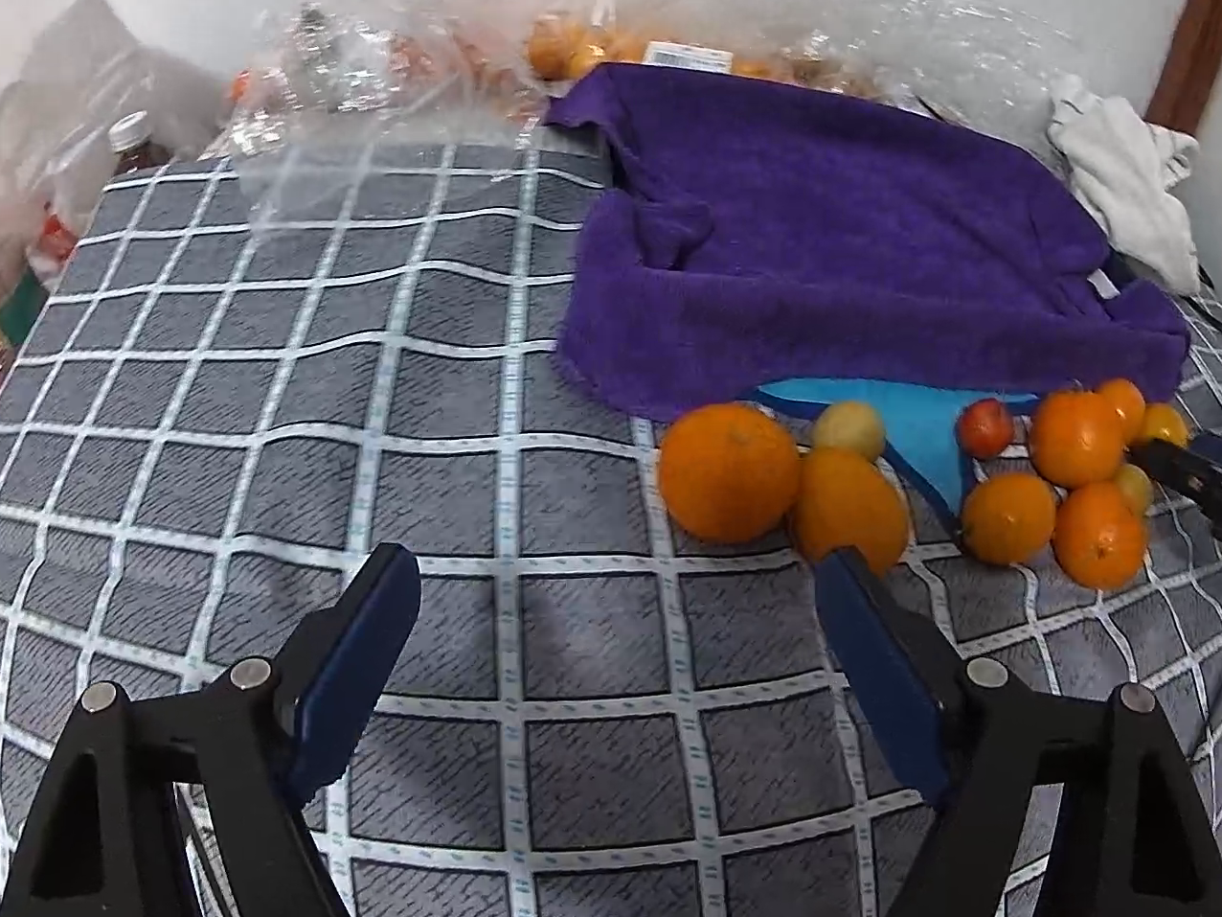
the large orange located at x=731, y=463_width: 1.5 in
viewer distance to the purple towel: 10.3 in
